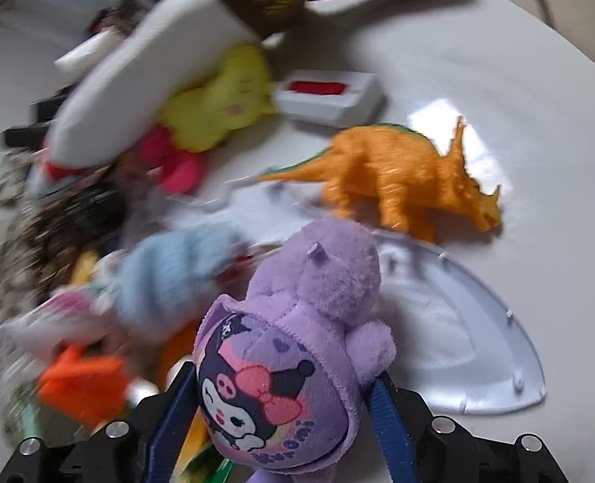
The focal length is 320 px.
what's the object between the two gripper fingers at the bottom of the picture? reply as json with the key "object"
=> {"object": "purple plush toy"}
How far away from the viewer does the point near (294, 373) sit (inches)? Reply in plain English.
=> Close to 3.6 inches.
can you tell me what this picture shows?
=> a gripper is at a purple plush toy with a cartoon character on it, on a white table with an orange toy dinosaur and a blurry pile of other colorful things.
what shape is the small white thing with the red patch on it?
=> it's a rectangular block.
